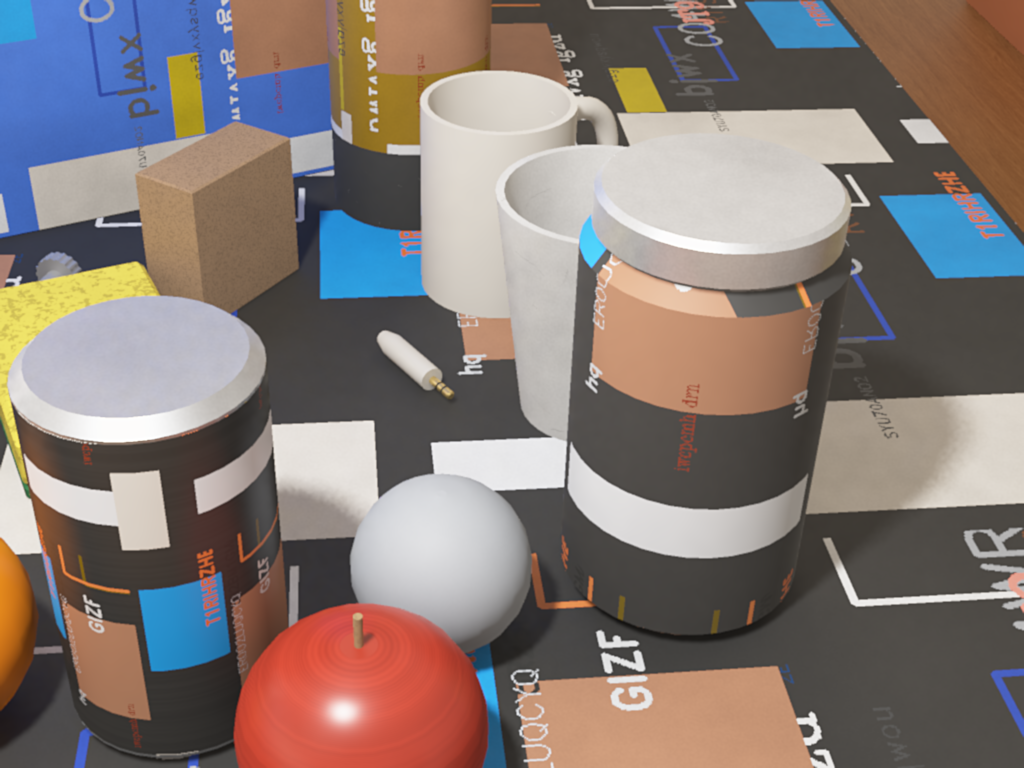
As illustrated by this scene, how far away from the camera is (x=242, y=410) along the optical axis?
0.37 m

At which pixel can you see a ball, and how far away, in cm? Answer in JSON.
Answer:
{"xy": [445, 556], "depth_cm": 42.2}

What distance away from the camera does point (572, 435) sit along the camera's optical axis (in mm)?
453

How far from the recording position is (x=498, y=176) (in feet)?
1.92

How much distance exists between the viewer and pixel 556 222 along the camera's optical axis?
560 mm

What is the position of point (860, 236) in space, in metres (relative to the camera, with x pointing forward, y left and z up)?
(0.695, -0.169, 0.071)

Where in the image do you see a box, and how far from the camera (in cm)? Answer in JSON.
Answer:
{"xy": [220, 217], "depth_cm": 59.2}

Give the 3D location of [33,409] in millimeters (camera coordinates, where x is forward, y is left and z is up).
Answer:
(357, 119, -6)

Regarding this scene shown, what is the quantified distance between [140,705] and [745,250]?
21.0 cm

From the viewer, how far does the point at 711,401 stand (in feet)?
1.34

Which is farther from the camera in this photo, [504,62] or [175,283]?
[504,62]

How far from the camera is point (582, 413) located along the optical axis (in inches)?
17.32

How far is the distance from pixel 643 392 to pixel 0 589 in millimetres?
190

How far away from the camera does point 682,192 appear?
40.8 centimetres

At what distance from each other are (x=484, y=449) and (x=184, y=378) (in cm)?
19.6

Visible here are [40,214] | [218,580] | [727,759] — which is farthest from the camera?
[40,214]

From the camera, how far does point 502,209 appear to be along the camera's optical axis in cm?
50.8

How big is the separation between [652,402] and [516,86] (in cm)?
25.8

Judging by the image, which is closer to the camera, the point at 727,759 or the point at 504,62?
the point at 727,759
